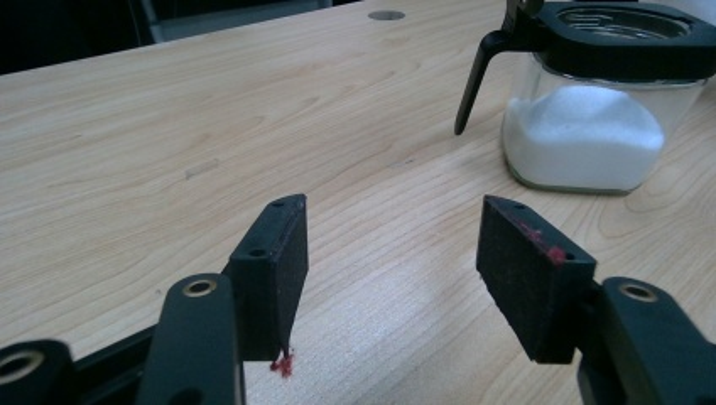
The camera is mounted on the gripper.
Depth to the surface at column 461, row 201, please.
About 8.0 in.
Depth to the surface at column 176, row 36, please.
About 56.1 in.
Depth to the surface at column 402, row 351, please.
About 5.5 in.
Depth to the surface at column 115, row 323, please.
About 5.9 in.
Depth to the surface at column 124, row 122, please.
About 11.0 in.
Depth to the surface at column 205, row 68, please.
About 14.0 in.
